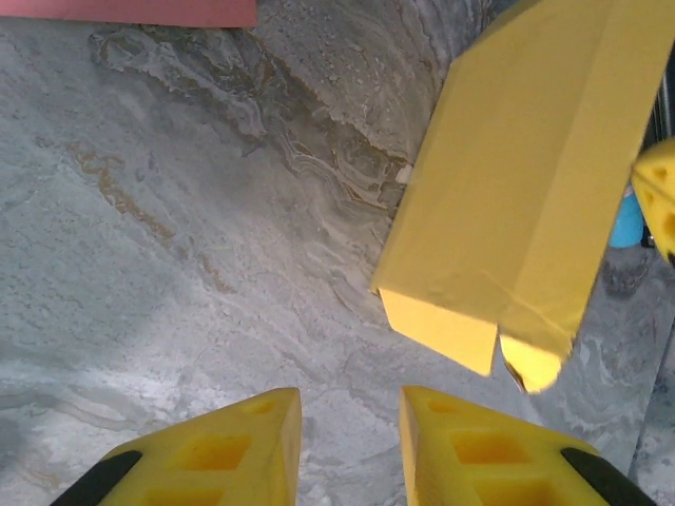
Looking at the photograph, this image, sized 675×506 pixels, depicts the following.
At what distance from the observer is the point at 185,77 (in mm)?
242

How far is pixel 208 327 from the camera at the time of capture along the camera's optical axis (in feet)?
0.883

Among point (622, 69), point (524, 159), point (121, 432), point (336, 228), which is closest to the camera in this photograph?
point (622, 69)

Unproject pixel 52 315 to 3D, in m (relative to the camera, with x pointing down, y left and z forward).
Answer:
(0.034, 0.159, 0.224)

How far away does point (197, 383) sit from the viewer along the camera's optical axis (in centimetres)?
27.0

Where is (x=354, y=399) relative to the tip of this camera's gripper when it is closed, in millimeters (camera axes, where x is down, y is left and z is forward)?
(84, -9, 245)

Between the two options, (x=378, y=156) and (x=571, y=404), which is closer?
(x=378, y=156)

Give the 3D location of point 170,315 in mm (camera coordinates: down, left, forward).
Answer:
(39, 107, 256)

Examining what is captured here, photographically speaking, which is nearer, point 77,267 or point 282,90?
point 77,267

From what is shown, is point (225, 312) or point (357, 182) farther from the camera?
point (357, 182)

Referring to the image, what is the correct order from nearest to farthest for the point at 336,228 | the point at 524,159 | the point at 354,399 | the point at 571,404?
the point at 524,159 → the point at 336,228 → the point at 354,399 → the point at 571,404

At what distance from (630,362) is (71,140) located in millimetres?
700

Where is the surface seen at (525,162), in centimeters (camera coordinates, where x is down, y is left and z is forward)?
(-4.3, -8.6, 19.5)

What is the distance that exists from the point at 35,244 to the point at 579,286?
0.261 metres

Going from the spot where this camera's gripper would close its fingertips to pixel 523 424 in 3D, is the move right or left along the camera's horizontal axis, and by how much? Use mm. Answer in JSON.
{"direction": "right", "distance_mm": 29}

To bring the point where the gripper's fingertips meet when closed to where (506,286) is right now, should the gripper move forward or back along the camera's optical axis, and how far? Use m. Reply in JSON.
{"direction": "forward", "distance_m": 0.087}

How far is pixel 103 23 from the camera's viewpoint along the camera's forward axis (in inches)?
8.59

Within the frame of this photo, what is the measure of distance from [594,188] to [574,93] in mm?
46

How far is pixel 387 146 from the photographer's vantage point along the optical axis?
0.322m

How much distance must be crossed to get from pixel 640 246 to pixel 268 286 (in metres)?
0.529

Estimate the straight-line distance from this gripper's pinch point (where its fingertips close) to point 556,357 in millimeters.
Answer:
104

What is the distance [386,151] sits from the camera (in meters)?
0.323

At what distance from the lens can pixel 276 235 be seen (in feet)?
0.935

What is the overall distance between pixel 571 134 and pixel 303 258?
18.4cm

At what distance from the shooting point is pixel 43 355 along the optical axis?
224 millimetres

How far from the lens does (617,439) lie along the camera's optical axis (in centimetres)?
59.6

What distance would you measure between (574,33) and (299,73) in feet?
0.537
